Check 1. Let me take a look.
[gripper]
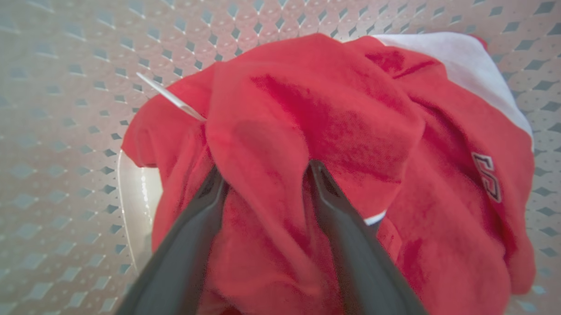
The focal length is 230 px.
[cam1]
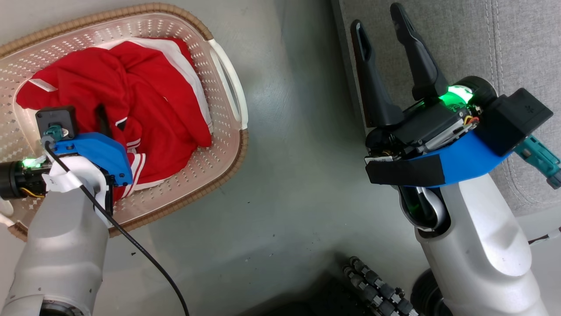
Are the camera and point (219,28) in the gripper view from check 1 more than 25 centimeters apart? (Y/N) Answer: N
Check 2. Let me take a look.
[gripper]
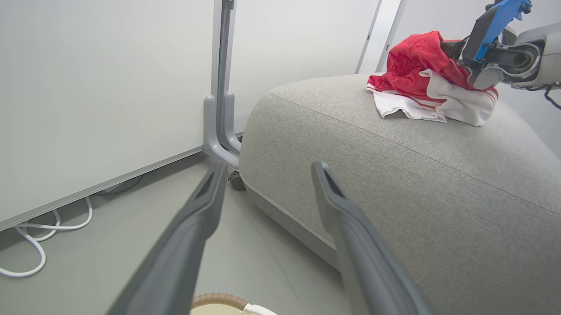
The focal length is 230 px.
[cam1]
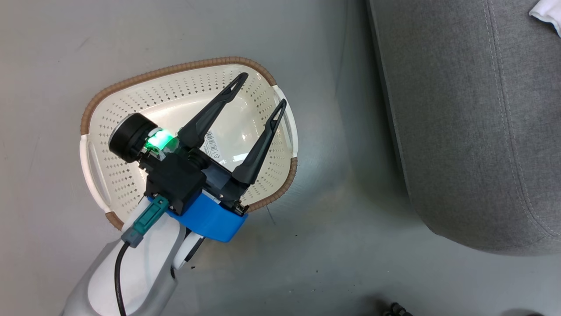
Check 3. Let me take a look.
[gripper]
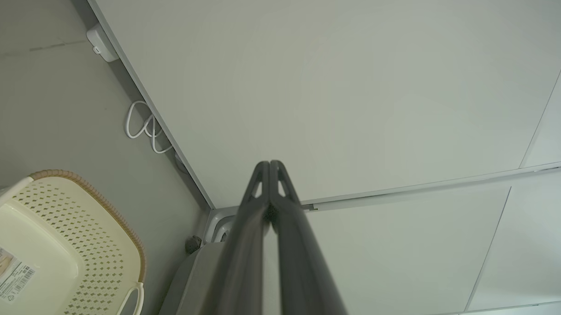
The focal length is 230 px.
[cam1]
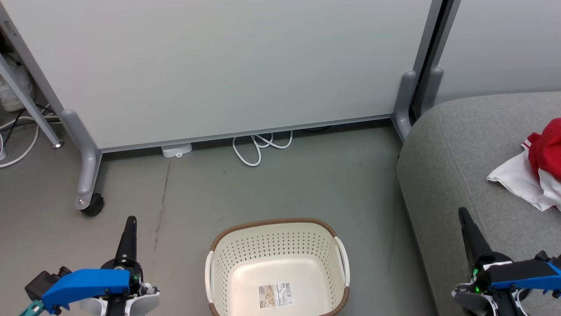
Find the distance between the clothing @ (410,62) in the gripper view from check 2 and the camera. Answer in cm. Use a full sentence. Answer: The camera is separated from the clothing @ (410,62) in the gripper view from check 2 by 37.3 centimeters.
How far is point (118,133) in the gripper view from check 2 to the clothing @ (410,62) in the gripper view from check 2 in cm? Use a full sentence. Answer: Between point (118,133) in the gripper view from check 2 and the clothing @ (410,62) in the gripper view from check 2, the distance is 59.9 centimeters.
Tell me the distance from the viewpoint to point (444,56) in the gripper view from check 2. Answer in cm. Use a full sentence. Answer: The range from the camera to point (444,56) in the gripper view from check 2 is 32.0 centimeters.
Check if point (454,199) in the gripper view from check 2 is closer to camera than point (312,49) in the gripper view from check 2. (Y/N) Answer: Y
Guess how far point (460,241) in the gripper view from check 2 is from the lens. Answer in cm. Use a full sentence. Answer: From the look of it, point (460,241) in the gripper view from check 2 is 28.0 centimeters from the camera.
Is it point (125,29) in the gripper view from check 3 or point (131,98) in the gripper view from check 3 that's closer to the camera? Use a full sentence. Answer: Depth-wise, of point (125,29) in the gripper view from check 3 and point (131,98) in the gripper view from check 3, the nearer is point (125,29) in the gripper view from check 3.
